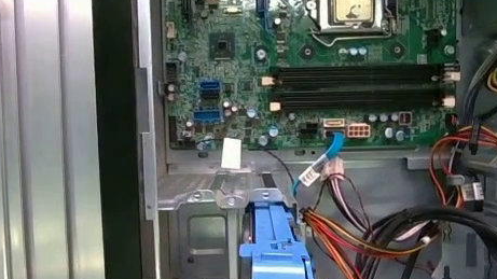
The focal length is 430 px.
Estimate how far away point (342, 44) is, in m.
0.358
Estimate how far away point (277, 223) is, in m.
0.190
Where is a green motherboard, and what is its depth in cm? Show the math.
Location: (311, 11)
Endpoints: (165, 15), (456, 14)
Size in the image = √((456 - 165)² + (15 - 14)²) = 291 px
True size ≈ 24.5 cm
Distance from the camera = focal length · true size / size in the image = 430 · 24.5 / 291 = 36.2 cm
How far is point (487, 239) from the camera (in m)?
0.282
